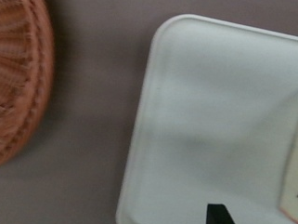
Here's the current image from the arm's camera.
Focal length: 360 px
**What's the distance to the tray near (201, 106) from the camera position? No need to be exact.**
0.37 metres.

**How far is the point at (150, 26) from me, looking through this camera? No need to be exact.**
0.35 metres.

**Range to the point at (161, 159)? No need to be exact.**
0.40 metres.

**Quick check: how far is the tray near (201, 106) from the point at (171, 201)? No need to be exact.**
0.12 metres.

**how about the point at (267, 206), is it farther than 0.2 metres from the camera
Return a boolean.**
True

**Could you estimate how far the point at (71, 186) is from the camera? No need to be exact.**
0.42 metres.

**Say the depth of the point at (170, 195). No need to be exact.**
0.41 metres.

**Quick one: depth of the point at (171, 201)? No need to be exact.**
0.41 metres.

